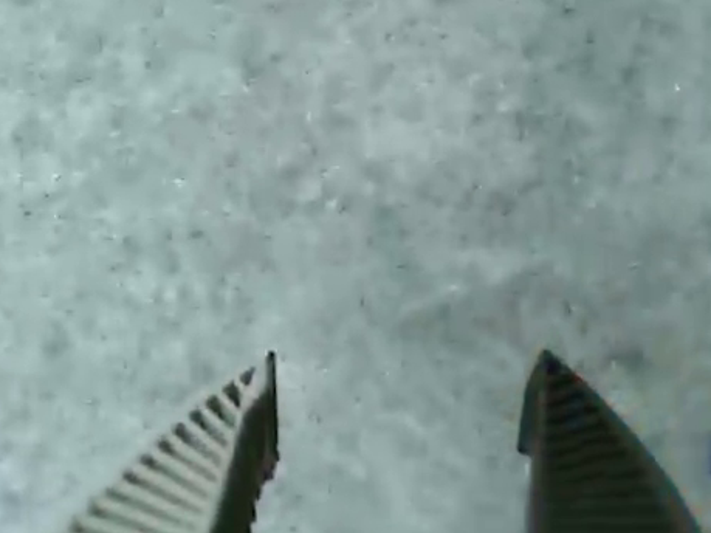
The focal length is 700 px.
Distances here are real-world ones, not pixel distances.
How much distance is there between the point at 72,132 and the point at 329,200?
5.9 centimetres

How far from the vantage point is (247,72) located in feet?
0.51

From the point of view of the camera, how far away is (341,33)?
15.7 centimetres

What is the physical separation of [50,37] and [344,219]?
0.250 ft

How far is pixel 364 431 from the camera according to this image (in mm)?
161

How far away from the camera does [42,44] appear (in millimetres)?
154

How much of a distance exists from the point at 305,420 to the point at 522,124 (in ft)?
0.27

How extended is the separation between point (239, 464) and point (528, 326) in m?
0.09

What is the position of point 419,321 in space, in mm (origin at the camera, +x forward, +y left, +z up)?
(160, -14, -13)

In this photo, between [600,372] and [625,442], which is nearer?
[625,442]

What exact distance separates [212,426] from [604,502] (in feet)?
0.18

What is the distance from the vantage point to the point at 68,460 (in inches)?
6.26

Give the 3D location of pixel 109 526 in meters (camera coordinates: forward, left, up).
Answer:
(0.086, 0.030, -0.031)

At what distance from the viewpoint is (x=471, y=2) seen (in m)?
0.16

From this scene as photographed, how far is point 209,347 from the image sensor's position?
159mm

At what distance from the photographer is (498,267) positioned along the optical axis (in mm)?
161

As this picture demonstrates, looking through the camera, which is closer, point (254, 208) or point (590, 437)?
point (590, 437)

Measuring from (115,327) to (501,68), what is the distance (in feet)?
0.34

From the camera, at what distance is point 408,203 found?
15.9 cm

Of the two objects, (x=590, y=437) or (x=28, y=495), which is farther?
(x=28, y=495)

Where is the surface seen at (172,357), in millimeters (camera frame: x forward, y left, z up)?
(158, 41, -20)
